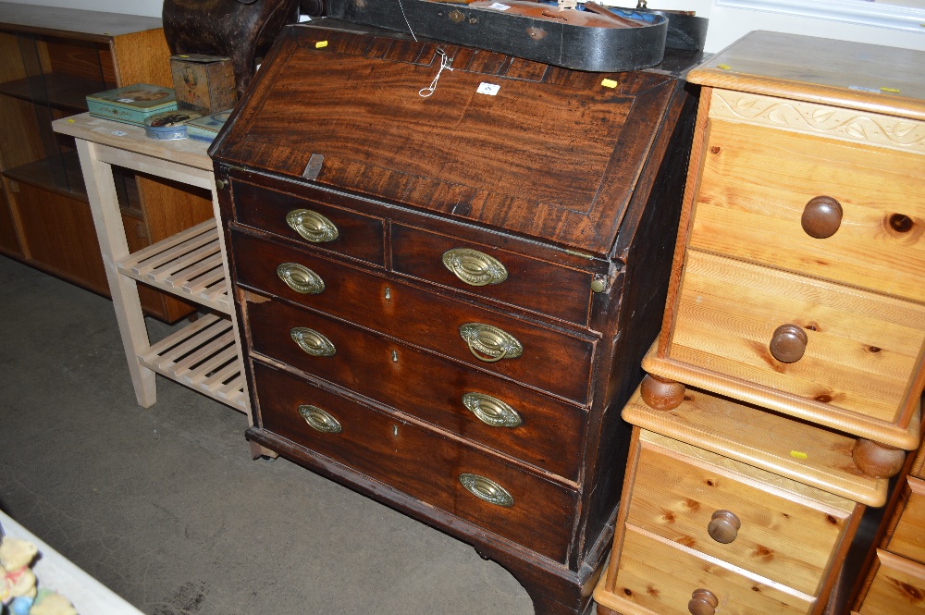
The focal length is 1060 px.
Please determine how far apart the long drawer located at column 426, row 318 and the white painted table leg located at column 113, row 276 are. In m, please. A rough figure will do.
1.1 m
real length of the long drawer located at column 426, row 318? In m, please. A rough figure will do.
0.8 m
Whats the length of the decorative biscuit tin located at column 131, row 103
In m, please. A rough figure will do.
0.2 m
